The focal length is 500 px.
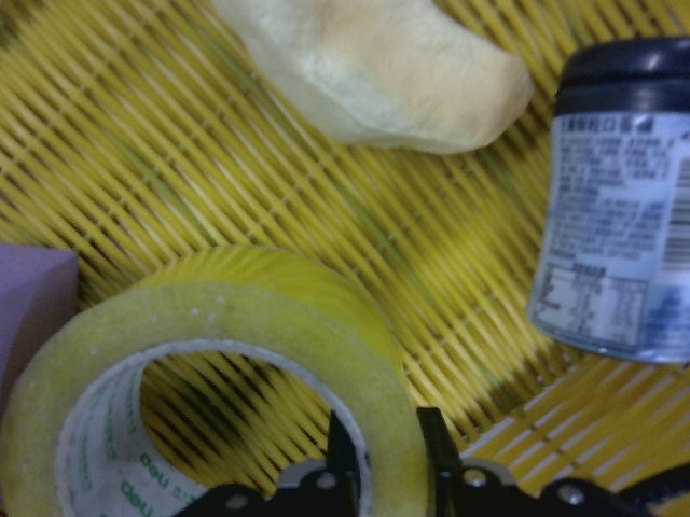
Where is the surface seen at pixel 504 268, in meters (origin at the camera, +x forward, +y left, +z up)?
(0.172, -0.054, -0.003)

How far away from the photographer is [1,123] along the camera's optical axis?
16.0 cm

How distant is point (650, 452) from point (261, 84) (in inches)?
6.44

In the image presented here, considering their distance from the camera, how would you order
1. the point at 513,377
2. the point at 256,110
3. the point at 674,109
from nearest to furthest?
the point at 674,109, the point at 256,110, the point at 513,377

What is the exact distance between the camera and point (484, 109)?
0.441 ft

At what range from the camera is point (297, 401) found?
0.596ft

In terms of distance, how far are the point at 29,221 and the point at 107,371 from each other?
76 mm

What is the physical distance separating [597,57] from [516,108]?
0.023 m

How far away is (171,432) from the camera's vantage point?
0.602 feet

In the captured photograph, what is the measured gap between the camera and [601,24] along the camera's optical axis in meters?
0.155

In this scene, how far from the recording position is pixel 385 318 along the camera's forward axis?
0.175 m

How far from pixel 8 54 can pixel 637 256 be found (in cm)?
19.1

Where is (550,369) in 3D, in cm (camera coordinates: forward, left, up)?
(18.1, -7.4, -4.0)

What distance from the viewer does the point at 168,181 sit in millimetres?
166

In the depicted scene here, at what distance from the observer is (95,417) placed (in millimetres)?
145

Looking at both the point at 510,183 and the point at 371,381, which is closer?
the point at 371,381

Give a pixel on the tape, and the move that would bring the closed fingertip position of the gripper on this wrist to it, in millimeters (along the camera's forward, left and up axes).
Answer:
[216, 312], offset (-43, 43, 45)

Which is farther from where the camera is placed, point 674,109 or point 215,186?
point 215,186
